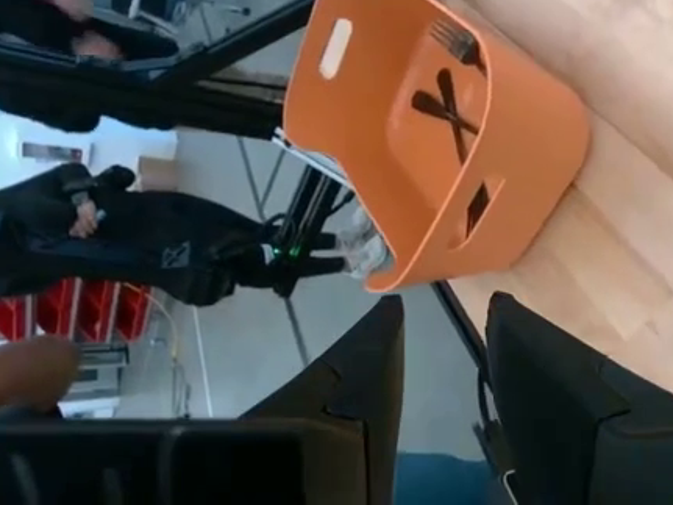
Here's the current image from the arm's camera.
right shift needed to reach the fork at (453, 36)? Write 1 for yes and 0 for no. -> 1
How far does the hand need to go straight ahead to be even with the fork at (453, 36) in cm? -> About 41.8 cm along the axis.
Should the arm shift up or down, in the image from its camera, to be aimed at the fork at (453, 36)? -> In the picture, up.
